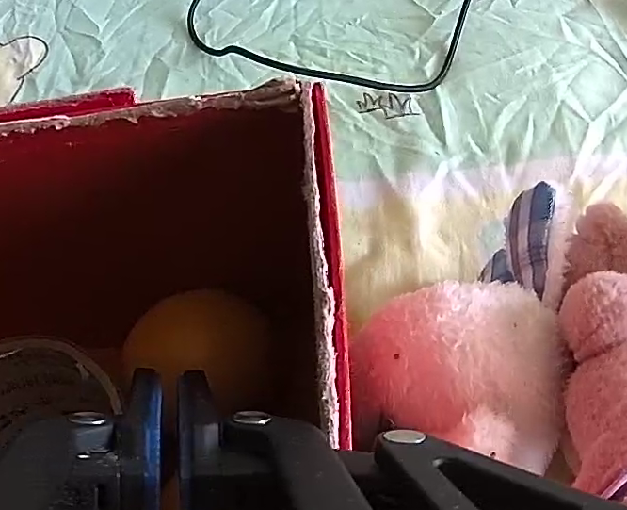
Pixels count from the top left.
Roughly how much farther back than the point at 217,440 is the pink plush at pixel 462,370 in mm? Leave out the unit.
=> 84
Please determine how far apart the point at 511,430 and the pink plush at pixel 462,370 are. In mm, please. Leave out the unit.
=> 21
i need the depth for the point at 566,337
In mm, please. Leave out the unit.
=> 194
